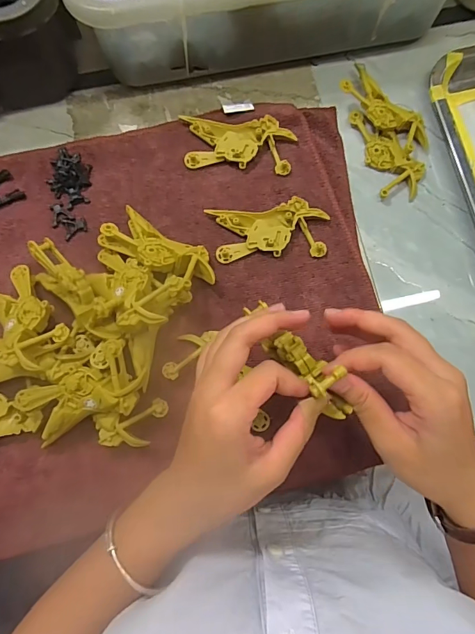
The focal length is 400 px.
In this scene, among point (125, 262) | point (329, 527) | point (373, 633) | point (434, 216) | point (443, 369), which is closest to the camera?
point (373, 633)

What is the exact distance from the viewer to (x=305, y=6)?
1.136 feet

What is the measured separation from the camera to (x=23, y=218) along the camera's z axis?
14.10 inches

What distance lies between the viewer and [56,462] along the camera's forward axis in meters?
0.324

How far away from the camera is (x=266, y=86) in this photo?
15.64 inches

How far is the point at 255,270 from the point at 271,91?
0.186 meters

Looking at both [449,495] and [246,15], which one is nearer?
[449,495]

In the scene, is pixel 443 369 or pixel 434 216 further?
pixel 434 216

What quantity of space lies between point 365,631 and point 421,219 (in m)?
0.321

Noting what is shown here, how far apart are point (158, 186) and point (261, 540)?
0.305 meters

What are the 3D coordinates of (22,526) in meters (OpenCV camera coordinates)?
(-0.169, 0.164, 0.315)

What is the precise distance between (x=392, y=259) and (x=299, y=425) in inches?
7.89

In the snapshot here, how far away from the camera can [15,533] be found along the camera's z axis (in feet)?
1.033

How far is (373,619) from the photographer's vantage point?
0.202 metres

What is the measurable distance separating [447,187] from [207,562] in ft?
1.237

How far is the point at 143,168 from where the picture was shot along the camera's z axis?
36.9cm

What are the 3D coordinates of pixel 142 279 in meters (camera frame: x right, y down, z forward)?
(-0.076, -0.030, 0.318)

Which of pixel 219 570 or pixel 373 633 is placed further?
pixel 219 570

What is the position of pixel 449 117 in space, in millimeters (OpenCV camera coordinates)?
(198, -187, 375)

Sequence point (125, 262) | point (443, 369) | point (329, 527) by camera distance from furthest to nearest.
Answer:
point (125, 262) > point (329, 527) > point (443, 369)

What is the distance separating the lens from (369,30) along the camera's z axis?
376mm

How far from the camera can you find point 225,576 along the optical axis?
241mm

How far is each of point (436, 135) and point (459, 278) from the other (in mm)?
142
